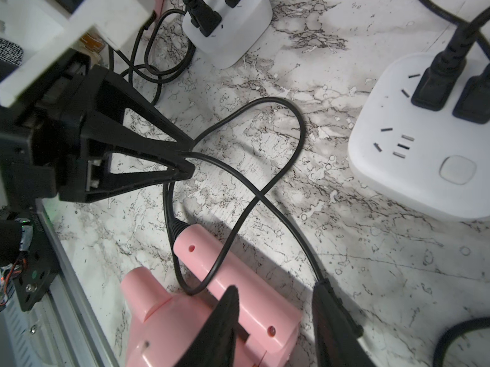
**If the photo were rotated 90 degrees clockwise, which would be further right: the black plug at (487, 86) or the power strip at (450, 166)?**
the black plug

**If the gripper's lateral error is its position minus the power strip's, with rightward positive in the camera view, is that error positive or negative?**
negative

